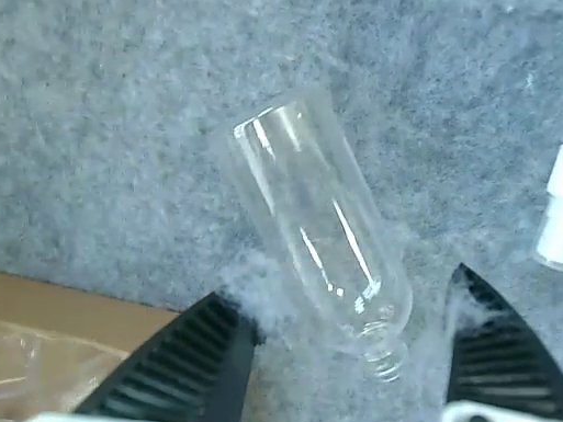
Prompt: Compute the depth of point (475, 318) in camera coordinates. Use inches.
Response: Approximately 4 inches.

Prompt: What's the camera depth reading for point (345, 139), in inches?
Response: 7 inches, roughly.

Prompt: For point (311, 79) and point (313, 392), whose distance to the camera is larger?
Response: The farther one is point (313, 392).

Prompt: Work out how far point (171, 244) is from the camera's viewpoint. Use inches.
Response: Somewhere near 8 inches.

